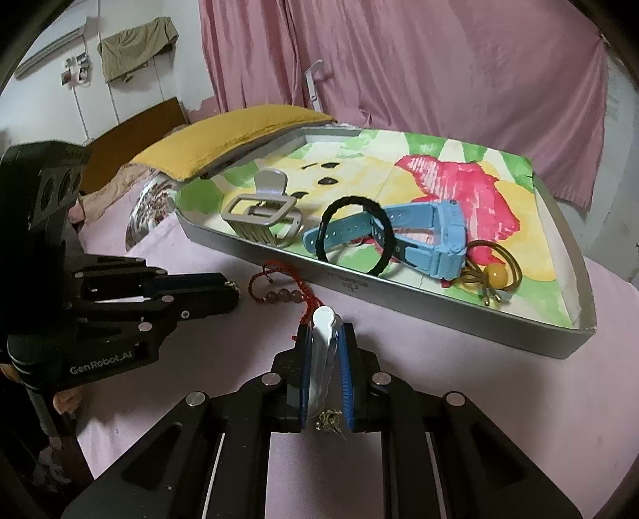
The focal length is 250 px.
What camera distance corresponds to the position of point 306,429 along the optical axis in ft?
0.339

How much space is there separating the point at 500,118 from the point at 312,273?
1.174m

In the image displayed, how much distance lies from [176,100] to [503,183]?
2747 mm

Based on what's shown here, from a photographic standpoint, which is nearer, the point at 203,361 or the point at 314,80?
the point at 203,361

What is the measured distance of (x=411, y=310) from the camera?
13.1cm

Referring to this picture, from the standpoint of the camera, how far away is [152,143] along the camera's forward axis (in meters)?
1.693

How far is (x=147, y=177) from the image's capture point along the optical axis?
4.822ft

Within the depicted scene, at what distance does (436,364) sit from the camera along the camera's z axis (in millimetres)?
117

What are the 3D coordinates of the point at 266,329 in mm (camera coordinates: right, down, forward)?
(-34, 37, 146)

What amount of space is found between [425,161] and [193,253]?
0.280 meters

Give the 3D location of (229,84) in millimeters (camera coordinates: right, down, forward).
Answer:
(-677, -1371, 1344)

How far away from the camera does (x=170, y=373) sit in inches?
5.05

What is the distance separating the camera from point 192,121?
76.22 inches

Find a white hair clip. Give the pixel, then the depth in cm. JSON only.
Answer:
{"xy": [323, 351], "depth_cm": 12.2}

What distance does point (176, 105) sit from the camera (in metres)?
1.736

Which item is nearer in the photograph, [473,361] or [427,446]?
[427,446]

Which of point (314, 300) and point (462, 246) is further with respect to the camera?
point (314, 300)

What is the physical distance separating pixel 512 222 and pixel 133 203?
176.7cm
